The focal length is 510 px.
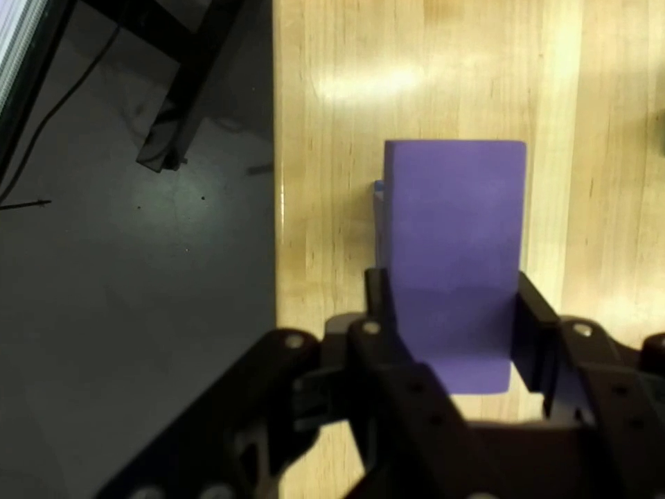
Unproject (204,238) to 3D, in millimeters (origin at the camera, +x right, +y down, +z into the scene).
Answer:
(-341, -29, 1372)

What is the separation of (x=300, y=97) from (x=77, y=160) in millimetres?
1187

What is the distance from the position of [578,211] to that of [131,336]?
1.30 meters

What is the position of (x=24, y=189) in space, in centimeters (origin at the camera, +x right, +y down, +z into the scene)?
(-79.4, -15.5, 135.5)

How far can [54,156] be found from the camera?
4.402 feet

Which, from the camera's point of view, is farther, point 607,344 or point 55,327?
point 55,327

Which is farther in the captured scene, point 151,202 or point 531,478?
point 151,202

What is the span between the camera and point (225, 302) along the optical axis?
139.8cm

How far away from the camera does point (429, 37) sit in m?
0.34

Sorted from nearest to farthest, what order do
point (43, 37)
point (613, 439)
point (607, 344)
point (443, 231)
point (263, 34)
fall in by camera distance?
point (613, 439)
point (607, 344)
point (443, 231)
point (43, 37)
point (263, 34)

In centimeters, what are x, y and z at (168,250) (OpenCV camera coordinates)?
(-43.5, 0.3, 137.6)

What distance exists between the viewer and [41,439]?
4.762 ft

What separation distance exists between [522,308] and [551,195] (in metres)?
0.23

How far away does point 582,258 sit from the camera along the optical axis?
35.8cm

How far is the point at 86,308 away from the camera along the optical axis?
1.40 meters

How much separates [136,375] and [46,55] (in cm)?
111.2

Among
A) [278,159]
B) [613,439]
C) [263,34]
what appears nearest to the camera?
[613,439]

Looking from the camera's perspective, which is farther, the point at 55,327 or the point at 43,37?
the point at 55,327

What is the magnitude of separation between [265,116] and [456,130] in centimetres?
104.9

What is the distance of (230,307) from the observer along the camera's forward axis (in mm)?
1400

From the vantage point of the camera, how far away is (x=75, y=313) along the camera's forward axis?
4.594ft

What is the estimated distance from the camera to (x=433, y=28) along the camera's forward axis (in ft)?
1.10

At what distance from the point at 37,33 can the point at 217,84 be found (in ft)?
2.90
